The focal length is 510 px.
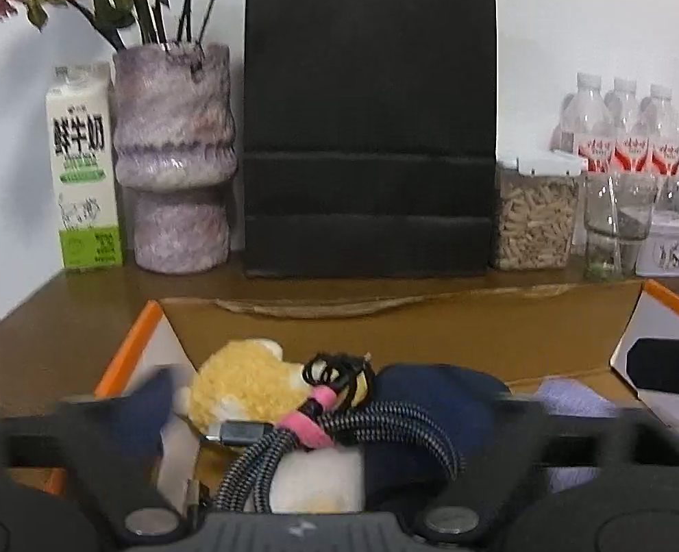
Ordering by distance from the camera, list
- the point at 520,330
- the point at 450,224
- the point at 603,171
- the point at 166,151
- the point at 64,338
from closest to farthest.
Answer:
1. the point at 520,330
2. the point at 64,338
3. the point at 166,151
4. the point at 450,224
5. the point at 603,171

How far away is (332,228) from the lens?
0.518 m

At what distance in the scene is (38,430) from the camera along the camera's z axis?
0.256 ft

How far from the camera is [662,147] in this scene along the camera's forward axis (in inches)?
22.29

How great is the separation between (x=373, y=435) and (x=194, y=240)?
38.6 centimetres

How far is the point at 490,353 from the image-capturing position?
32.1 cm

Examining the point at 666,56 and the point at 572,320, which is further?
the point at 666,56

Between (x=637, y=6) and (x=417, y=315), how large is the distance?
0.579m

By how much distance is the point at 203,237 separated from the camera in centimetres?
53.4

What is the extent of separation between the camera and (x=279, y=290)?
50.1 centimetres

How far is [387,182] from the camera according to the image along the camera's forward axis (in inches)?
19.94

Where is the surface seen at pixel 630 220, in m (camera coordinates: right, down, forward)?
(0.340, -0.060, 0.527)

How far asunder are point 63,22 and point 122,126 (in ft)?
0.732

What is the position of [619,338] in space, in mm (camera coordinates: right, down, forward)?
(206, 48, 333)

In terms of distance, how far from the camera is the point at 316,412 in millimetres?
200

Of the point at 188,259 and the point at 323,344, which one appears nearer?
the point at 323,344

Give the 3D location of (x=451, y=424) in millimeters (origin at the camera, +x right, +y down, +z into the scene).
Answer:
(44, 58, 190)

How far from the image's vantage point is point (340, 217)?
515mm

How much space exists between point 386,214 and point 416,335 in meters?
0.229

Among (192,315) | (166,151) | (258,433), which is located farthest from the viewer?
(166,151)

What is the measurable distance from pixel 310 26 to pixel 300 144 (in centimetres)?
12.0

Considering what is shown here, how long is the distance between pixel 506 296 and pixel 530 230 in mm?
258
